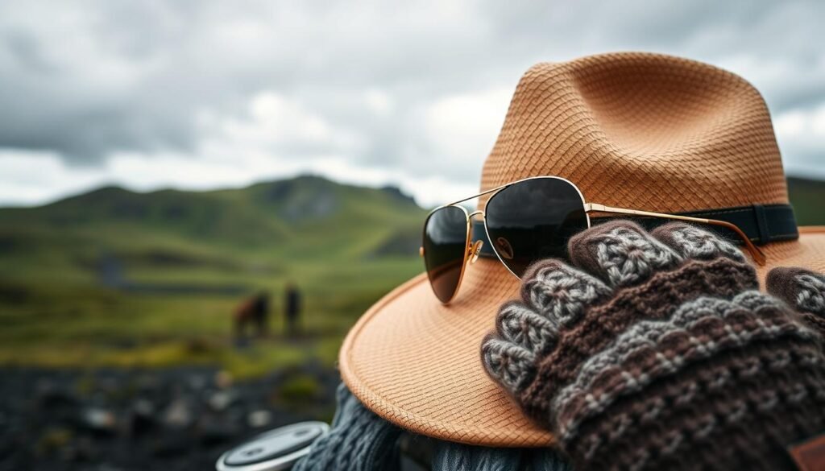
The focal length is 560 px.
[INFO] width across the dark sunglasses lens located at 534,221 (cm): 5.5
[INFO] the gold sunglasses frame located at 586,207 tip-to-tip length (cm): 17.5
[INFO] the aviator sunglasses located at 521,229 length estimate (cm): 17.7
